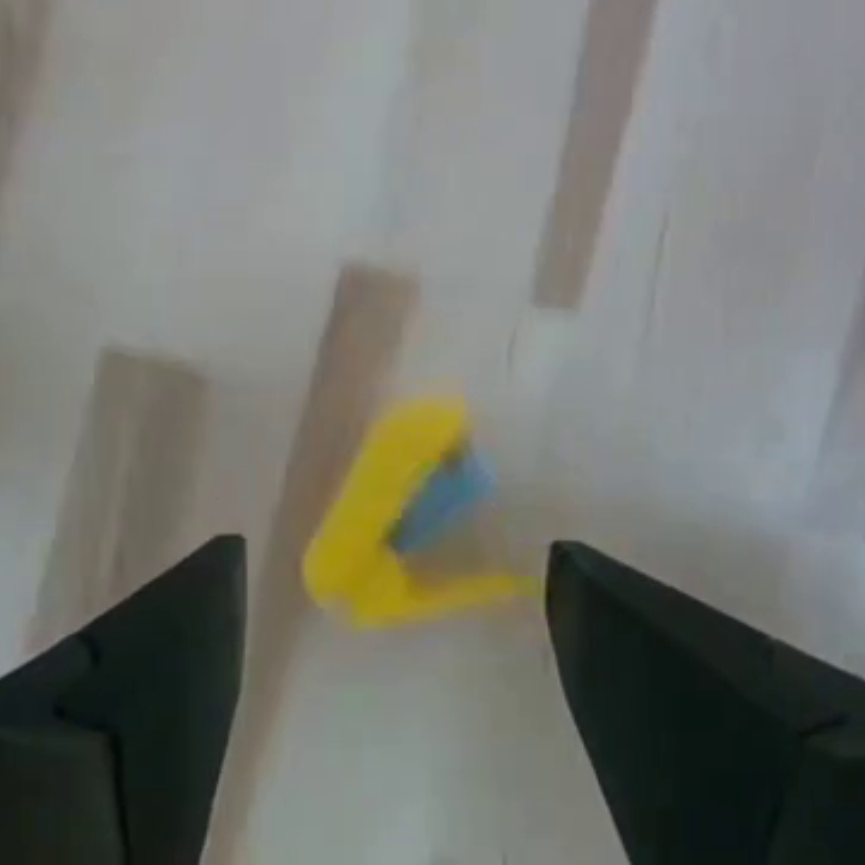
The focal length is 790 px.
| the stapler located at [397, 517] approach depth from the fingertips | 20 mm |
